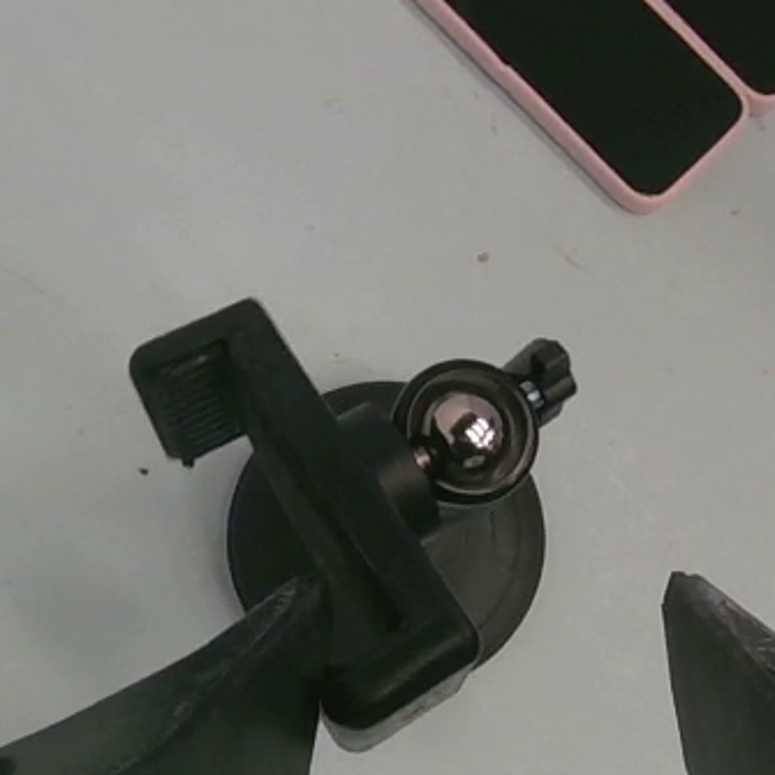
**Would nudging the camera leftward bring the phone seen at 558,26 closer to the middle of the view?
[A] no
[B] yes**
A

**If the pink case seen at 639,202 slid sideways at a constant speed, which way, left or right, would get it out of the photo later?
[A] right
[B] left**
B

